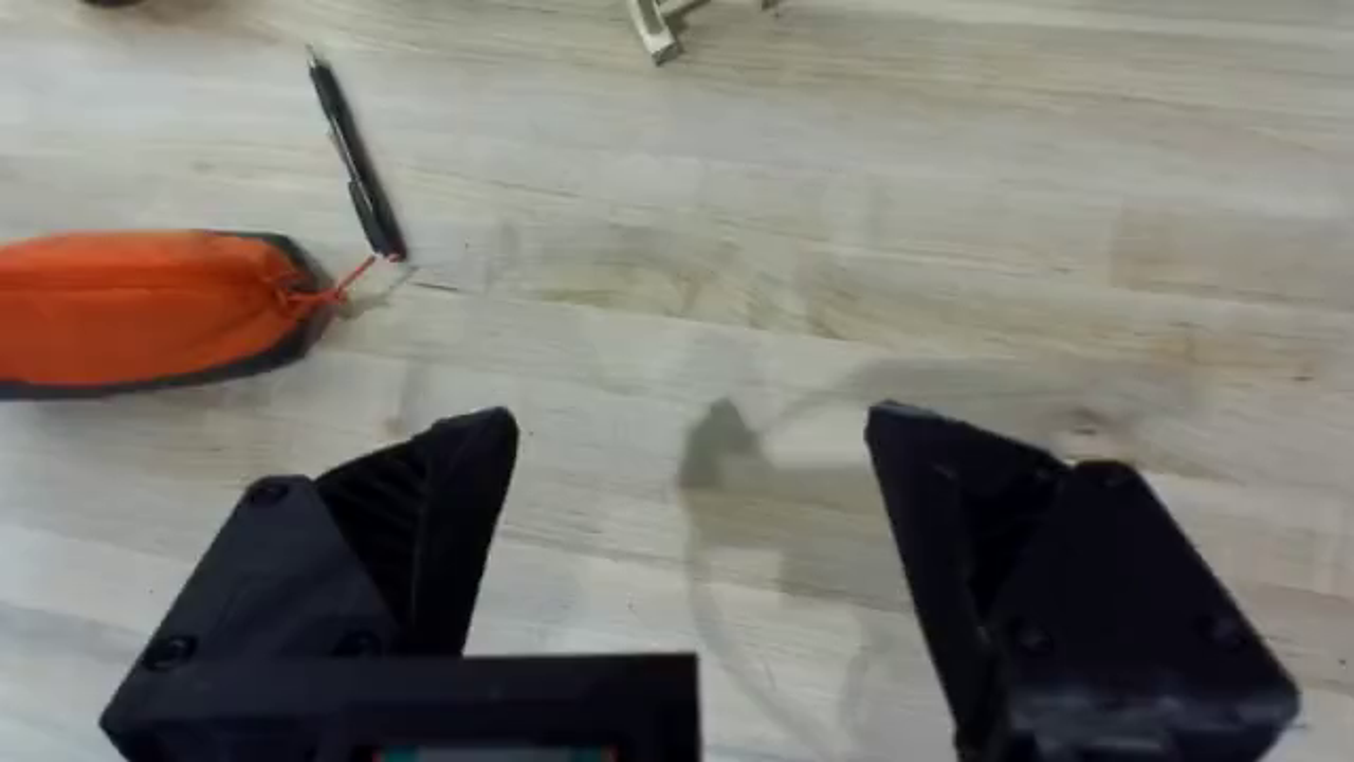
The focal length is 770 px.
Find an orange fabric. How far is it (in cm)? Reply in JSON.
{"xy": [134, 307], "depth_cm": 38.7}
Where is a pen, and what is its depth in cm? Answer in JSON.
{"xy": [364, 187], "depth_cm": 45.3}
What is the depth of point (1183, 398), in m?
0.386
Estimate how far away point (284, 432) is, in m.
0.456
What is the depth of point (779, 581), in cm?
40.8
